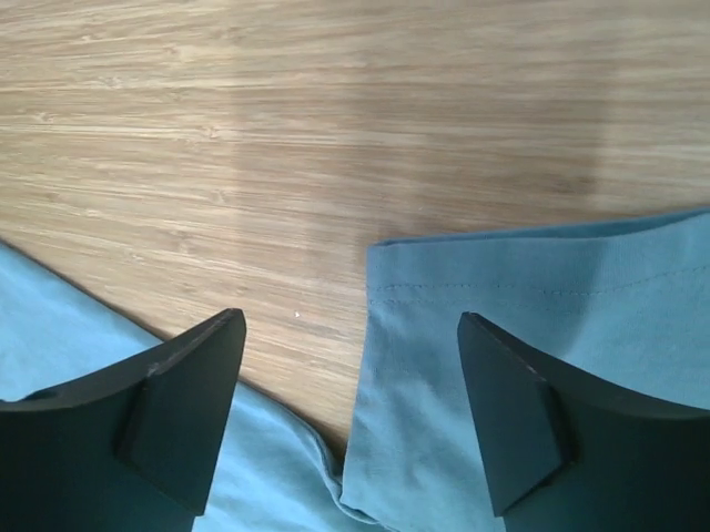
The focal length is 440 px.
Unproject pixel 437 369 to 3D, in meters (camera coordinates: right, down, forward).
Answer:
(0.033, 0.042, 0.175)

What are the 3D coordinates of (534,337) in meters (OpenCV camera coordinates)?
(0.063, 0.026, 0.155)

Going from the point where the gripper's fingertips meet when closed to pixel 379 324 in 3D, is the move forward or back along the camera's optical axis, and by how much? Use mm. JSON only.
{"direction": "forward", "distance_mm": 32}

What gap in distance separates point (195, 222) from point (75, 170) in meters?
0.089

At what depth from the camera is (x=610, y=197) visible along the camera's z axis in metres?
0.133

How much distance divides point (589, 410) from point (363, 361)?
13.1cm

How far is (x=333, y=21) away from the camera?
156 mm

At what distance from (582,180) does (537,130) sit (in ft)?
0.070

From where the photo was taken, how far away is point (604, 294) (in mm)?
141

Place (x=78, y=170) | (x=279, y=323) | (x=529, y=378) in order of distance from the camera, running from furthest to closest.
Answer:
(x=78, y=170)
(x=279, y=323)
(x=529, y=378)

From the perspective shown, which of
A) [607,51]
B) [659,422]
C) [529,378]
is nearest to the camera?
[659,422]

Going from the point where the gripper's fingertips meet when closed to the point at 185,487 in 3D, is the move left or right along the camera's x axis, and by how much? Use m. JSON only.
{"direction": "left", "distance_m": 0.036}

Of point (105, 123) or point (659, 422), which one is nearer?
point (659, 422)

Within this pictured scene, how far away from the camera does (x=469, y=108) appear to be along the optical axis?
14.4cm

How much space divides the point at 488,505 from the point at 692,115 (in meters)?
0.161

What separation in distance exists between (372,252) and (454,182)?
0.043 metres

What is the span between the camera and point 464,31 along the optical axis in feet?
0.455

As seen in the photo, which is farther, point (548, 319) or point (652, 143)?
point (548, 319)

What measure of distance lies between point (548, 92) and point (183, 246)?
6.90 inches

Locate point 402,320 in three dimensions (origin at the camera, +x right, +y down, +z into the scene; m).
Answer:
(0.018, 0.022, 0.176)

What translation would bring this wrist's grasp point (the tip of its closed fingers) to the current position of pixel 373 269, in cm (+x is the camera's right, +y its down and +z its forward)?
(0.9, -1.6, 2.6)

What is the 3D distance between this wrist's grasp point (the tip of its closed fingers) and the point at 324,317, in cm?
4.5

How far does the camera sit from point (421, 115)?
0.152m

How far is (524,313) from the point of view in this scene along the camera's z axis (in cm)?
15.4

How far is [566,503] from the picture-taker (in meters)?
0.074

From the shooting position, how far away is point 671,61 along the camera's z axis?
0.119 metres
